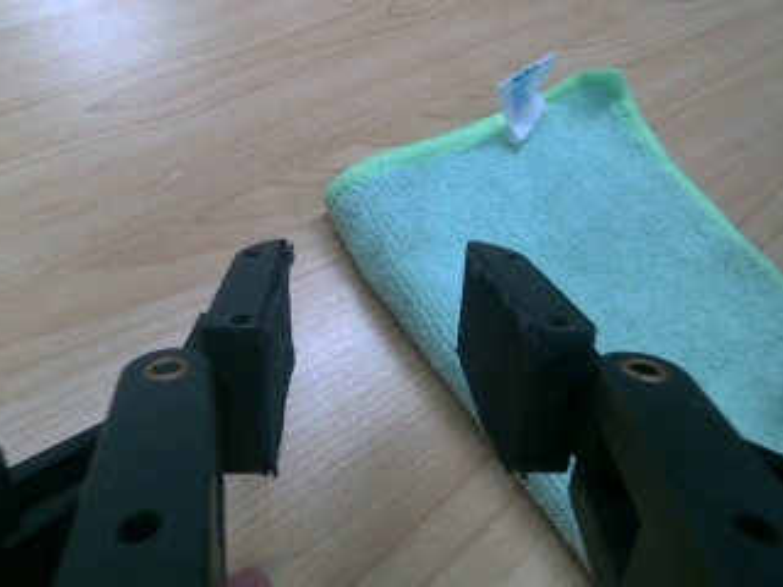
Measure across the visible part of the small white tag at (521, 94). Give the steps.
Real size ≈ 2.2 cm
Endpoints: (513, 140), (527, 68)
Size in pixels = sqrt((527 - 513)^2 + (140 - 68)^2) = 73 px
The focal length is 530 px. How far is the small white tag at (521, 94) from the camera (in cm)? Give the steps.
Depth = focal length * real size / size in pixels = 530 * 2.2 / 73 = 16.0 cm
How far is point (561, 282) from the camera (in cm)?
16.3
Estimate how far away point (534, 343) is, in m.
0.07
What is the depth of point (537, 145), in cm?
18.3
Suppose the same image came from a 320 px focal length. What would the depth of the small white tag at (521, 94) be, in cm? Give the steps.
Depth = focal length * real size / size in pixels = 320 * 2.2 / 73 = 9.6 cm
